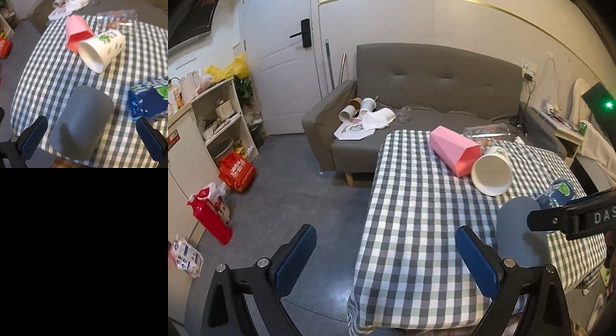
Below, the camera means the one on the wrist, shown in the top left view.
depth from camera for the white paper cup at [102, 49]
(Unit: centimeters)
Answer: Looks like 17.0 centimeters.
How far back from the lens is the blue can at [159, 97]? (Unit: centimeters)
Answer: I'd say 12.2 centimeters.
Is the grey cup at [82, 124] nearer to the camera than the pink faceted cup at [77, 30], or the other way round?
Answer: That would be the grey cup.
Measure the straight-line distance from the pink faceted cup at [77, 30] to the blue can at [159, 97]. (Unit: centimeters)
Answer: Roughly 19.3 centimeters.
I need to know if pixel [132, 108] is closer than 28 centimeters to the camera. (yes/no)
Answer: yes
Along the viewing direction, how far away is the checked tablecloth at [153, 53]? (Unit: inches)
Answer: Approximately 8.6 inches.
